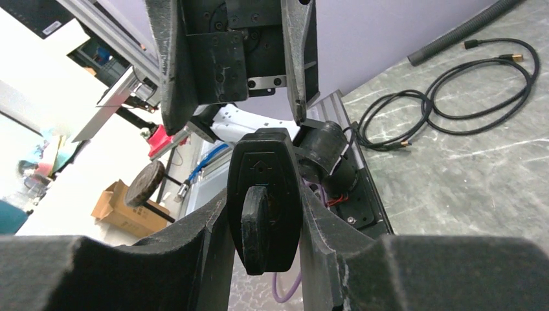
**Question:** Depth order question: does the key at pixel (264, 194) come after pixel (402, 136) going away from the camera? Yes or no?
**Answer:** No.

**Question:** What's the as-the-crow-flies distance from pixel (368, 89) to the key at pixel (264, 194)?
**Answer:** 0.610 m.

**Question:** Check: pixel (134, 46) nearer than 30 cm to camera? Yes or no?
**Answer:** No.

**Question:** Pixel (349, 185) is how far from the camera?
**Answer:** 0.483 m.

